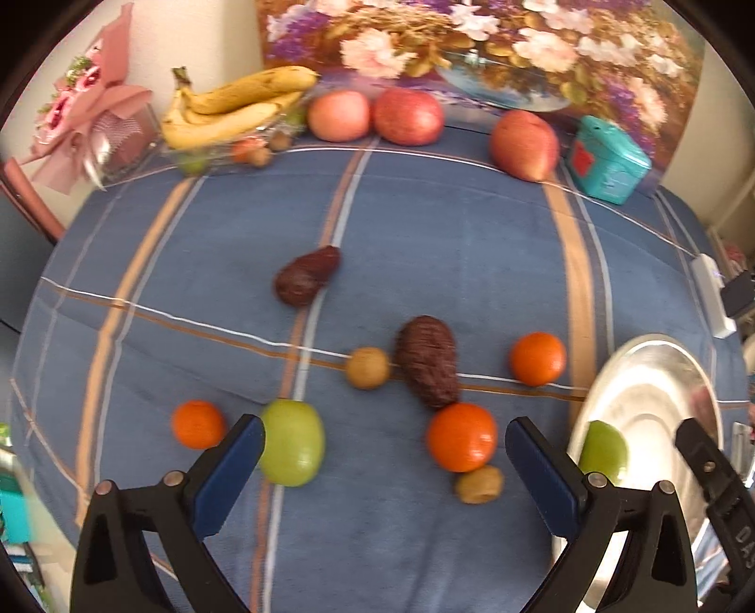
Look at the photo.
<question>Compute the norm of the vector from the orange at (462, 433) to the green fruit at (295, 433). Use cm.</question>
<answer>Around 8.8 cm, point to point.</answer>
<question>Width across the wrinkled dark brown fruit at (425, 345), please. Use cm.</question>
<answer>My estimate is 3.3 cm.</answer>
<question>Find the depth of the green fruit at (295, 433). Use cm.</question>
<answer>Approximately 14.0 cm.</answer>
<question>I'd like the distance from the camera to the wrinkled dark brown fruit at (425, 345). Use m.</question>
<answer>I'd say 0.160 m.</answer>
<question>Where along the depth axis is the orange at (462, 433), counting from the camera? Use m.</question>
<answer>The camera is 0.141 m from the orange at (462, 433).</answer>
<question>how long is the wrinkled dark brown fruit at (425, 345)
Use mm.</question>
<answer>It's 54 mm long.</answer>
